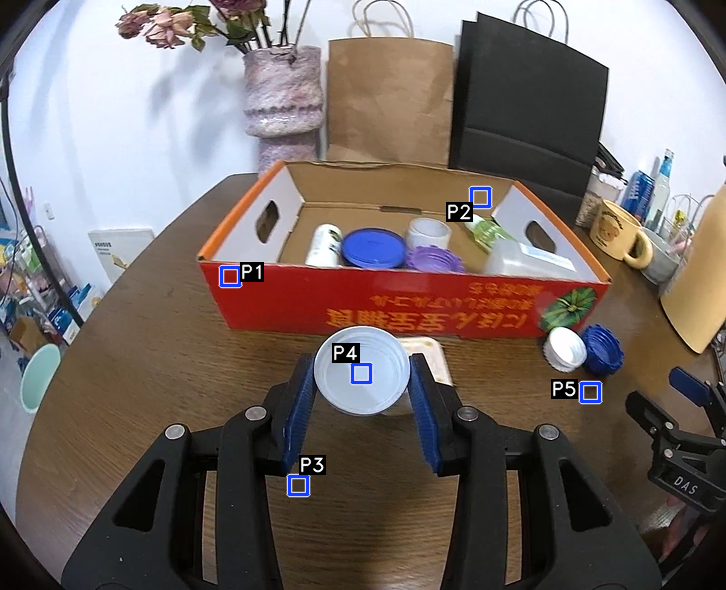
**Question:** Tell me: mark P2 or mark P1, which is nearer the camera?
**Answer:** mark P1

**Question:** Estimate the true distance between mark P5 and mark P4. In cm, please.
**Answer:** The distance is about 20.9 centimeters.

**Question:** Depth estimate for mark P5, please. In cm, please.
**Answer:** Approximately 16.4 centimeters.

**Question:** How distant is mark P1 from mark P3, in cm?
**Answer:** 13.5 centimeters or so.

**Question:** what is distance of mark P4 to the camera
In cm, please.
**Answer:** Around 10.8 centimeters.

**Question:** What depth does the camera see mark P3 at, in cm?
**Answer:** I'd say 12.6 centimeters.

